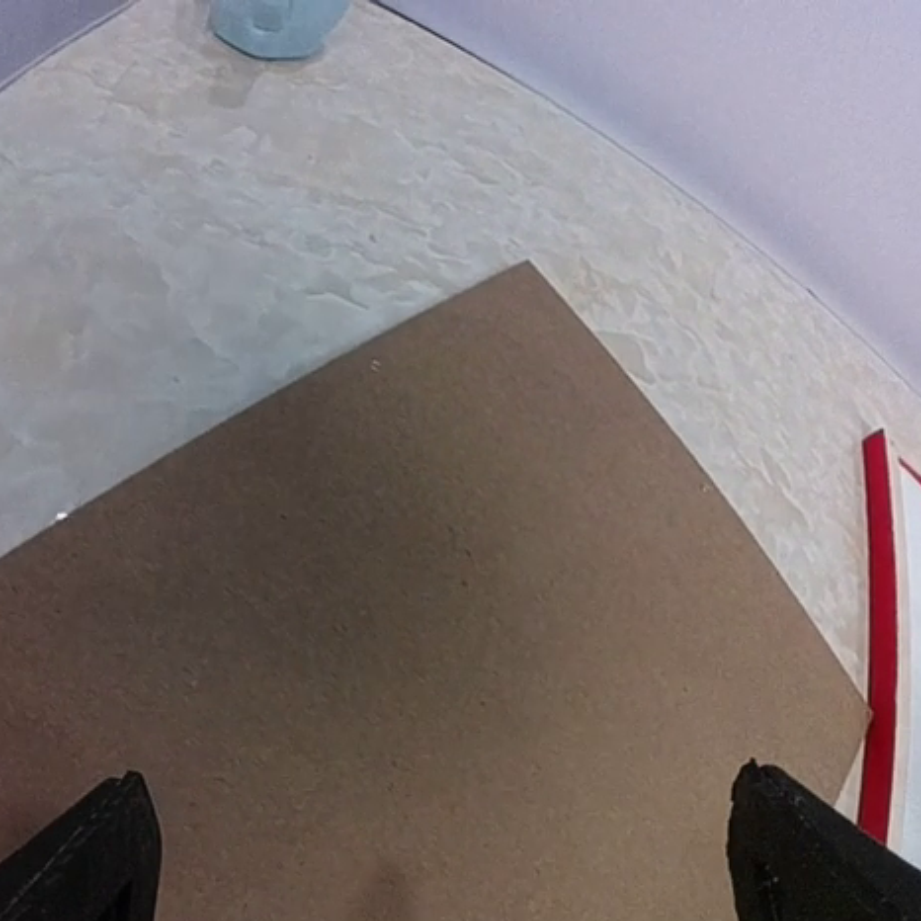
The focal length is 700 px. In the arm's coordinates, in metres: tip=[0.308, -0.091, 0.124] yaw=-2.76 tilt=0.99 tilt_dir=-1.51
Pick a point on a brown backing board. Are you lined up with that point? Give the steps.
Brown backing board: at (435, 643)
Going straight down, the gripper lands at: (274, 808)
Gap right in the picture ≈ 0.052 m
Gap up in the picture ≈ 0.055 m
Picture right, in the arm's axes = (cos(yaw), sin(yaw)) = (cos(-2.76), sin(-2.76)) = (-0.928, -0.372)
Picture up, in the arm's axes = (-sin(yaw), cos(yaw)) = (0.372, -0.928)
Move = gap right * picture right + gap up * picture up = 0.052 * (-0.928, -0.372) + 0.055 * (0.372, -0.928) = (-0.028, -0.070) m
New position = tip + move = (0.308, -0.091) + (-0.028, -0.070) = (0.280, -0.161) m
Distance to move = sqrt((-0.028)^2 + (-0.070)^2) = 0.075 m
Lined up (within 0.02 m)? 0.075 >= 0.02, so no
